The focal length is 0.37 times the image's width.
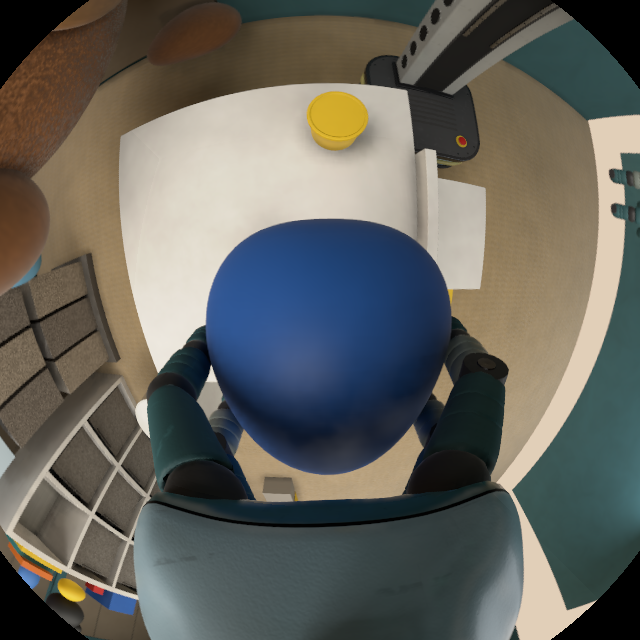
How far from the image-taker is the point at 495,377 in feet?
0.193

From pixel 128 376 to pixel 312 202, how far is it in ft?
5.299

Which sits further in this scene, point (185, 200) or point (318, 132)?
point (185, 200)

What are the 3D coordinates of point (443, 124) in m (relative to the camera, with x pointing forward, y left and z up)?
(0.551, -0.432, 0.683)

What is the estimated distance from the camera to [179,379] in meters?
0.070

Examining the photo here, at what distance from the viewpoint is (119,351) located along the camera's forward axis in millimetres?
1133

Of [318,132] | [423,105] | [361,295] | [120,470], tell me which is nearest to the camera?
[361,295]

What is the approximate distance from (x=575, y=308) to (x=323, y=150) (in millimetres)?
2178

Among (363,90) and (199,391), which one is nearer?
(199,391)

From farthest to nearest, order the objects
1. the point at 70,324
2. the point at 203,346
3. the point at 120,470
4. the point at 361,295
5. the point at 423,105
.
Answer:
the point at 120,470, the point at 70,324, the point at 423,105, the point at 203,346, the point at 361,295

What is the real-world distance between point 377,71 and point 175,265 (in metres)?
0.897

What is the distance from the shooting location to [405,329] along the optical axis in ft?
0.214

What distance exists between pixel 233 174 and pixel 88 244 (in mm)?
1276

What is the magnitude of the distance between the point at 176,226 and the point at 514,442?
3.079 meters

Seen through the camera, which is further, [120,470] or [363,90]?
[120,470]

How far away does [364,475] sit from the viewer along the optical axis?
1.615m

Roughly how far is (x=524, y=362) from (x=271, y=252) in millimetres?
1935

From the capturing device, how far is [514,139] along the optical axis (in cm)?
70.9

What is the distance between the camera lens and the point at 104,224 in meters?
0.838

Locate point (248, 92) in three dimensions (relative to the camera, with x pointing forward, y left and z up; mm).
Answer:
(321, 151, 480)

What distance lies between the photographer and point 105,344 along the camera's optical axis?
3.469 feet

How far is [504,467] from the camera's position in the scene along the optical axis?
6.252 feet

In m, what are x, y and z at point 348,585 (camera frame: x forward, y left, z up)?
(0.015, -0.003, -0.032)
